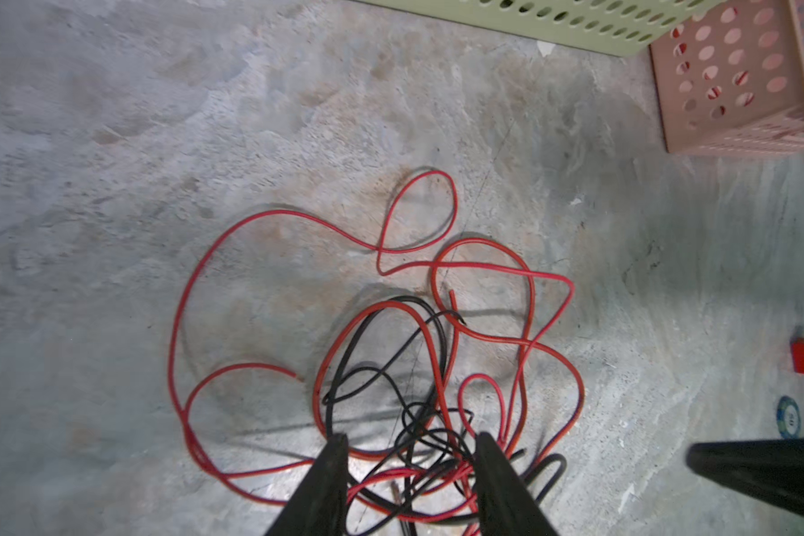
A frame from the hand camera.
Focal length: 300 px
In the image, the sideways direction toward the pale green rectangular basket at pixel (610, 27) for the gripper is right.
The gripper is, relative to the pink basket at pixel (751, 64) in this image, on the left.
